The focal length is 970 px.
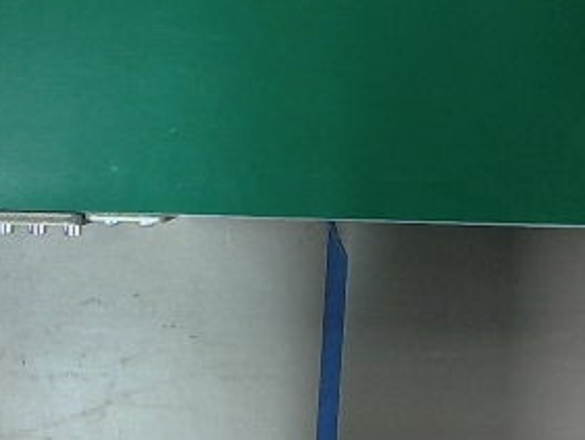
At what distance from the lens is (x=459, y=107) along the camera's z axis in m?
0.394

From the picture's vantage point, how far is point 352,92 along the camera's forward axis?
15.48 inches

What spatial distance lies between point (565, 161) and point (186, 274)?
0.183 meters

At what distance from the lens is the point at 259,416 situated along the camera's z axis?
18.50 inches

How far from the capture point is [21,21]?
390mm

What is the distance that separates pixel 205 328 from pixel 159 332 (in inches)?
0.89

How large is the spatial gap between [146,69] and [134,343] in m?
0.144

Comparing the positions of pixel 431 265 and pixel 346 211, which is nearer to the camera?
pixel 346 211

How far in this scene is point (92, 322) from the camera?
467 mm

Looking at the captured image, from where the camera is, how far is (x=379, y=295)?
467mm

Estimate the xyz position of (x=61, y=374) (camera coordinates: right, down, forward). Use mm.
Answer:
(-113, 76, 468)

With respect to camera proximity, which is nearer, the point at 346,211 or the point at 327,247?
the point at 346,211

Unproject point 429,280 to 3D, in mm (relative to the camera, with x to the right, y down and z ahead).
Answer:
(66, 29, 467)

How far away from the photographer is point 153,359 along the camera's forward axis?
0.468 meters

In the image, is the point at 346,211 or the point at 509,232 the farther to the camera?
the point at 509,232

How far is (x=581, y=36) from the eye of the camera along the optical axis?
39.3 cm

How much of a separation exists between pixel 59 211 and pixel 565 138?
20.8 cm

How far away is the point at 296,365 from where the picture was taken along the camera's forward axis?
1.538ft

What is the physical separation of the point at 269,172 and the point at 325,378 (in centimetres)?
12.5

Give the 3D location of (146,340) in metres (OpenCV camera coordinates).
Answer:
(-0.071, 0.059, 0.467)

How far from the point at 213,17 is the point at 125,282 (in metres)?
0.143
